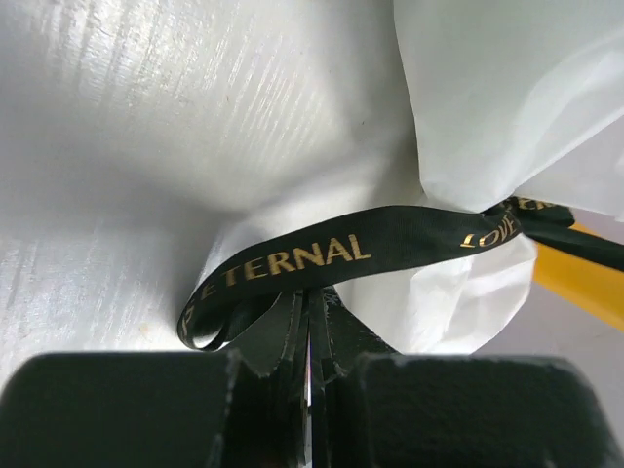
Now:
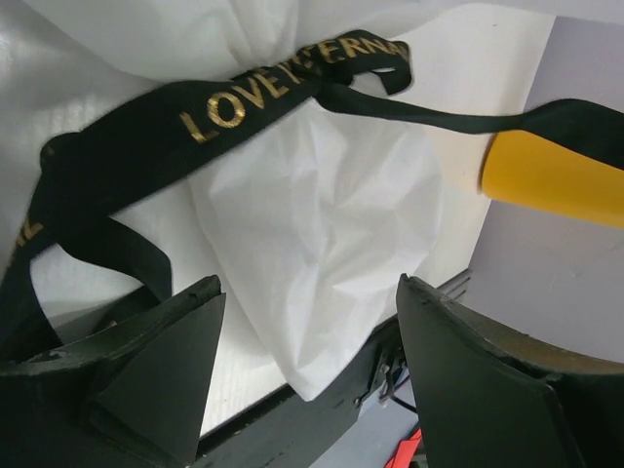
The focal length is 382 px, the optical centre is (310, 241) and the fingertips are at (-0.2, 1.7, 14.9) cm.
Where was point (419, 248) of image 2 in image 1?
[486, 331]
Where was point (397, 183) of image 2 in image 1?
[496, 282]
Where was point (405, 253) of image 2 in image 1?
[476, 332]
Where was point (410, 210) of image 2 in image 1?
[494, 302]
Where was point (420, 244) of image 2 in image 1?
[487, 328]
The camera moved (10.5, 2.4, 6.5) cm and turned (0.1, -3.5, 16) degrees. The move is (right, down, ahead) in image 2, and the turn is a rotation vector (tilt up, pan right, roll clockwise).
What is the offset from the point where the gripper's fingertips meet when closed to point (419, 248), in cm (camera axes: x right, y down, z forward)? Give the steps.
Match in image 1: (486, 331)
Lens distortion: small
Without the rotation = (486, 331) rotated by (-0.1, 3.5, -16) degrees = (534, 278)
Disparity in x = 534 - 419 = 115 px
Pixels from centre = 534 - 310 = 224 px
Depth = (focal length × move right - pixels from centre × move ahead) / disparity = (382 × 10.5 - 224 × 6.5) / 115 = (4011 - 1456) / 115 = 2555 / 115 = 22.2 cm
Right of the camera = (x - centre x) × depth / focal length = (419 - 310) × 22.2 / 382 = 6.3 cm
Down from the camera = (y - centre y) × depth / focal length = (248 - 241) × 22.2 / 382 = 0.4 cm
Offset = (right, down, depth) - fingertips = (6.3, 0.4, 22.2) - (-0.2, 1.7, 14.9) = (6.5, -1.3, 7.3) cm
Between the fingers? no
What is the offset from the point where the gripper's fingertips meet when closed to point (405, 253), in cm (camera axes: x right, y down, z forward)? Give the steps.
Match in image 1: (476, 332)
Lens distortion: small
Without the rotation = (476, 332) rotated by (-0.1, 3.5, -16) degrees = (524, 281)
Disparity in x = 524 - 405 = 119 px
Pixels from centre = 524 - 310 = 214 px
Depth = (focal length × move right - pixels from centre × move ahead) / disparity = (382 × 10.5 - 214 × 6.5) / 119 = (4011 - 1391) / 119 = 2620 / 119 = 22.0 cm
Right of the camera = (x - centre x) × depth / focal length = (405 - 310) × 22.0 / 382 = 5.5 cm
Down from the camera = (y - centre y) × depth / focal length = (253 - 241) × 22.0 / 382 = 0.7 cm
Offset = (right, down, depth) - fingertips = (5.5, 0.7, 22.0) - (-0.2, 1.7, 14.9) = (5.7, -1.0, 7.1) cm
Between the fingers? no
